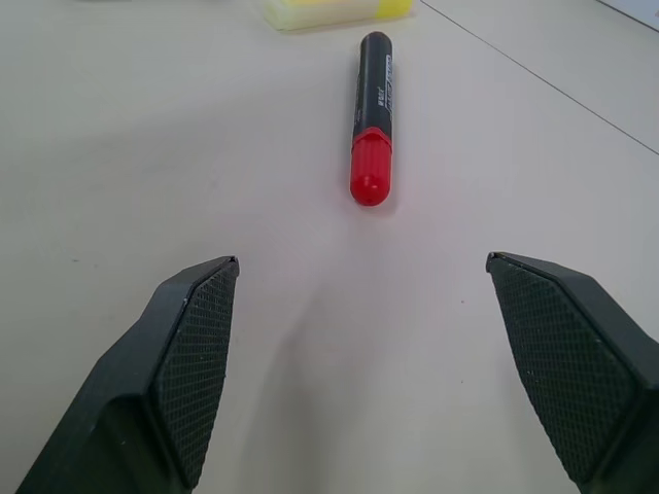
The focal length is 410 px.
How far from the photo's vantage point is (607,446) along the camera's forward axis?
6.1 centimetres

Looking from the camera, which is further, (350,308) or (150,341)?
(350,308)

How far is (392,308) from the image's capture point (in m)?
0.142

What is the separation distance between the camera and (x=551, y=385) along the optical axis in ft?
0.244

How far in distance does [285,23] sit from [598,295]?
0.223 metres

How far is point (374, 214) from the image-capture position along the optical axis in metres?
0.170

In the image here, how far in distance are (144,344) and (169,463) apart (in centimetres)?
1.9

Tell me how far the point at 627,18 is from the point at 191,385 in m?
0.516

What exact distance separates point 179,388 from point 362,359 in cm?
7.5

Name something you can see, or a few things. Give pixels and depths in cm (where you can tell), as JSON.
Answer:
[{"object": "highlighter", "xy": [338, 11]}, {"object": "red marker", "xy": [373, 118], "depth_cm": 18.3}]

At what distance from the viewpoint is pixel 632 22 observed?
388 mm

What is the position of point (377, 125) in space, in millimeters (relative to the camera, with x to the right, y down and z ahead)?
(24, -54, 180)

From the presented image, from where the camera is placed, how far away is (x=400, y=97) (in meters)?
0.228

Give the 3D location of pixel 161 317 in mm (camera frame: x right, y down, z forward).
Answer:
(-27, 12, 67)

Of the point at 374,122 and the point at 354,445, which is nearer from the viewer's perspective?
the point at 354,445

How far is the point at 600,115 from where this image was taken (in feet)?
0.872

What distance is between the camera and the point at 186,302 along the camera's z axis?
0.071 m

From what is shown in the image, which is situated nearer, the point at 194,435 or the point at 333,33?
the point at 194,435
